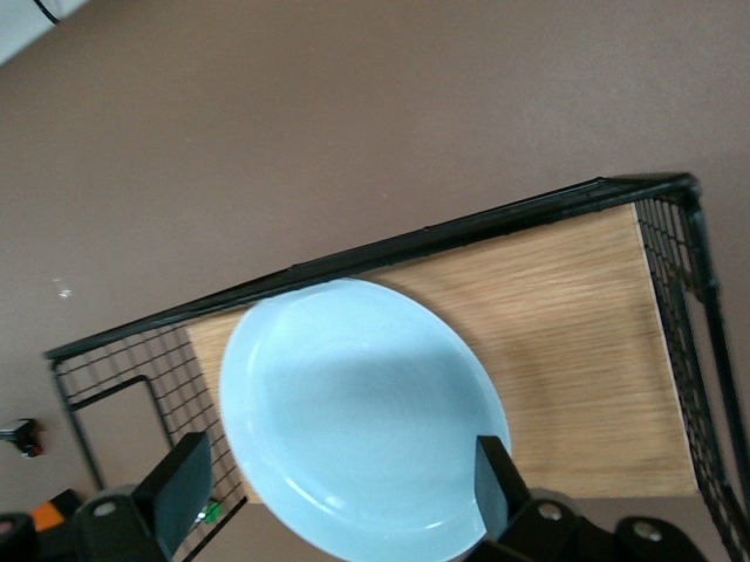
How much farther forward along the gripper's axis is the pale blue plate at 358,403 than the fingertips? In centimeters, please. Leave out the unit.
9.3
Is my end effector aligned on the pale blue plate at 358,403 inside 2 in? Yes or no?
Yes
